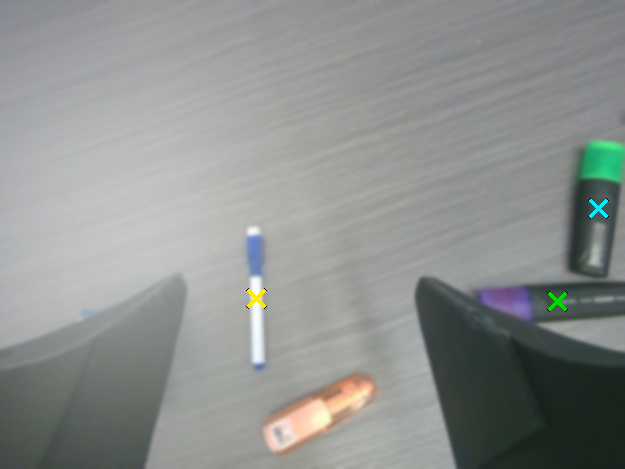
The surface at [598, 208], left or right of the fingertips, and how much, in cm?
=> right by 21.6 cm
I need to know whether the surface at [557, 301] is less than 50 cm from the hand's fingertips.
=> yes
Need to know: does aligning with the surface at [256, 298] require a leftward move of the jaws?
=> yes
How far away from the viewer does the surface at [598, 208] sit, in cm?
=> roughly 28.2 cm
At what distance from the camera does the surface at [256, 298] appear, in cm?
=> roughly 29.9 cm
